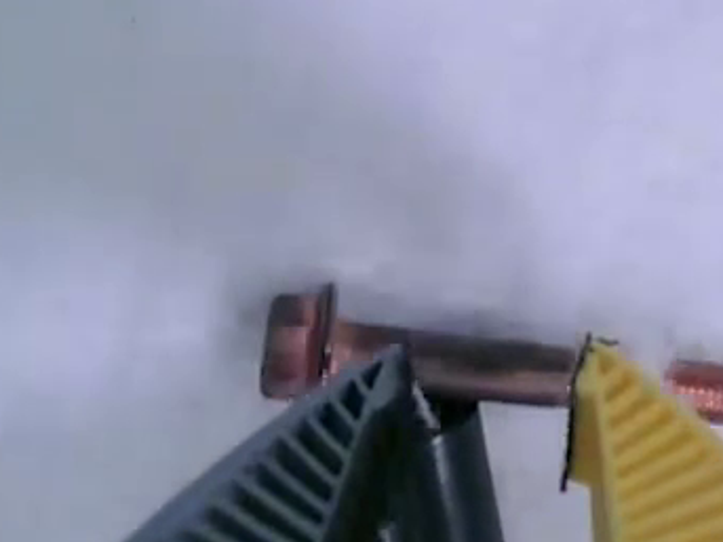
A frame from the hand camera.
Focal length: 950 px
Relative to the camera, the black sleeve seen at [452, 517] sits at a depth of 14.3 cm.
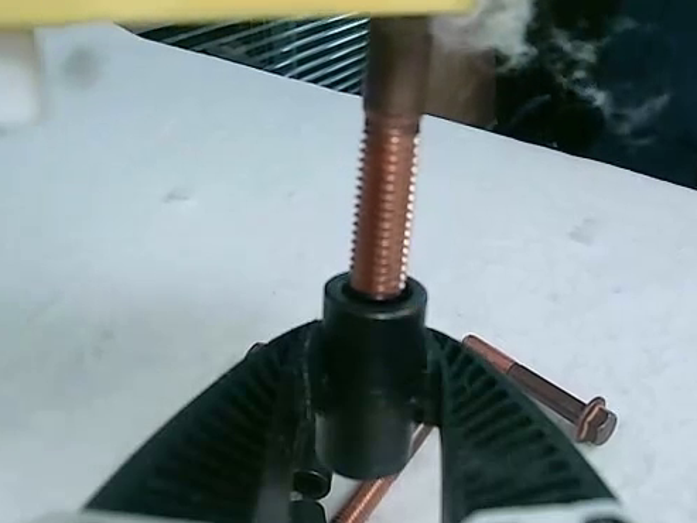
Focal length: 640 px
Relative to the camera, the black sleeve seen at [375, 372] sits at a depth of 11.8 cm.
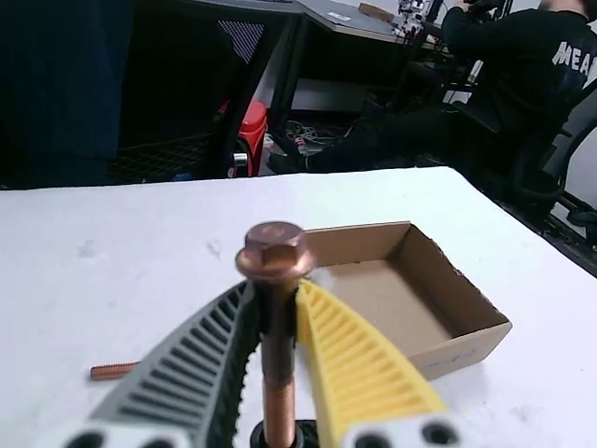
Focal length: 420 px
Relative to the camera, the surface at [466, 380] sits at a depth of 35.5 cm.
